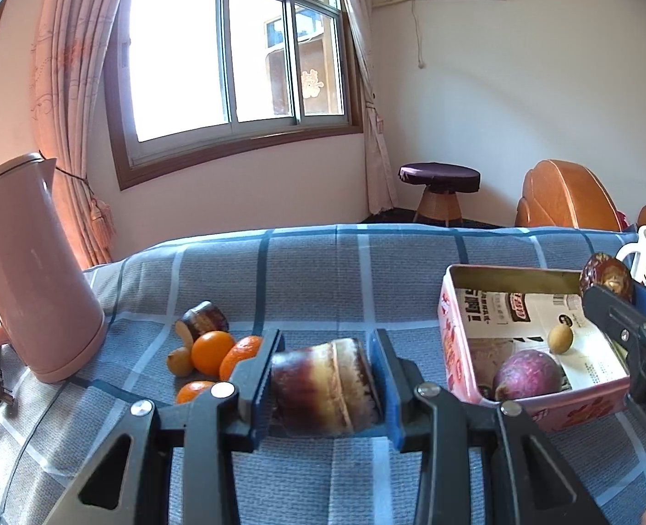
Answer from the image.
the point at (405,199) depth from viewpoint: 95.4 inches
estimated depth of the point at (326,363): 3.5 inches
the point at (293,240)/the point at (335,352) closer to camera: The point at (335,352)
estimated depth of the point at (447,88): 71.8 inches
which nearer the point at (474,352) vs the point at (320,298): The point at (474,352)
